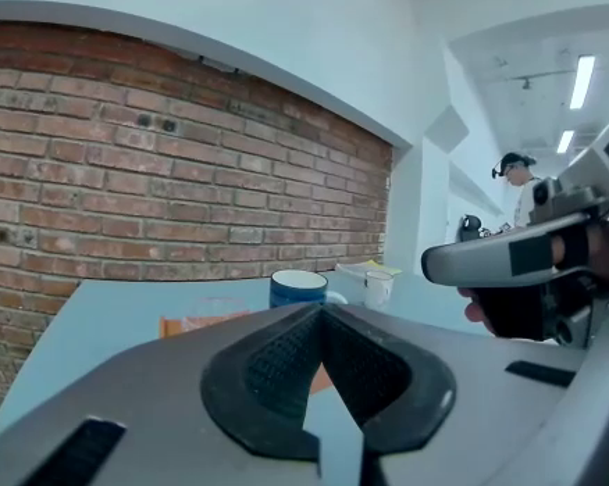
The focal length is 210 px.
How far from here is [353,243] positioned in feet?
3.176

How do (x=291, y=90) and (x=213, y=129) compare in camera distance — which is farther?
(x=291, y=90)

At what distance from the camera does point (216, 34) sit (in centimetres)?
35.3

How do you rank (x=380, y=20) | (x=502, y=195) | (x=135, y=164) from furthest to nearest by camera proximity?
(x=502, y=195) > (x=380, y=20) > (x=135, y=164)

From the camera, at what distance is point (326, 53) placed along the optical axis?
54.0cm

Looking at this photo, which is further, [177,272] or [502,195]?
[502,195]

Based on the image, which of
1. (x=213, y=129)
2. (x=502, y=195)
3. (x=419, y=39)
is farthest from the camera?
(x=502, y=195)

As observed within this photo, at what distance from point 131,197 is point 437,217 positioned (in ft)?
4.431

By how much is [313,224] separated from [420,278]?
21.33 inches

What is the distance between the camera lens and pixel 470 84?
160.2 cm

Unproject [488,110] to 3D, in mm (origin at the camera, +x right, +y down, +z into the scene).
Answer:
(2914, -1965, 2180)

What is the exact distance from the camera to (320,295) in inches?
10.12

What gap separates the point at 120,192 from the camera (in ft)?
1.440

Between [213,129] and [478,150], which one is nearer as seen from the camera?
[213,129]

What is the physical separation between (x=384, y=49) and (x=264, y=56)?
69.1cm

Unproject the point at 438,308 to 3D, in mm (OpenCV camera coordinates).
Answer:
(390, 208, 557)

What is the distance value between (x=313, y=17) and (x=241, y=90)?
0.389 meters

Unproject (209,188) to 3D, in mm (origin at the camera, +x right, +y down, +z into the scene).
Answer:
(-280, -153, 571)

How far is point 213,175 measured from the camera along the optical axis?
22.43 inches

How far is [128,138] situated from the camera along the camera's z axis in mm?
417

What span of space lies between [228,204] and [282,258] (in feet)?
0.894

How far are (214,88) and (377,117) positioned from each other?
63.2 centimetres

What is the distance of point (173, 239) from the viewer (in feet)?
1.783
